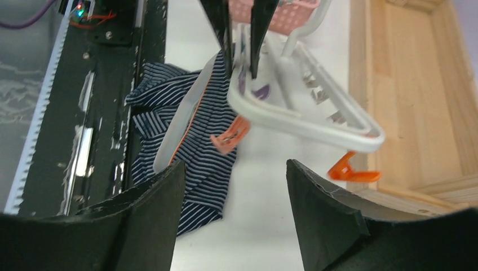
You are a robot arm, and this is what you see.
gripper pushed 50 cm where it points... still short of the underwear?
No
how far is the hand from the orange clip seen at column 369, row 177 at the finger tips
Approximately 14.1 cm
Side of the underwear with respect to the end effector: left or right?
Left
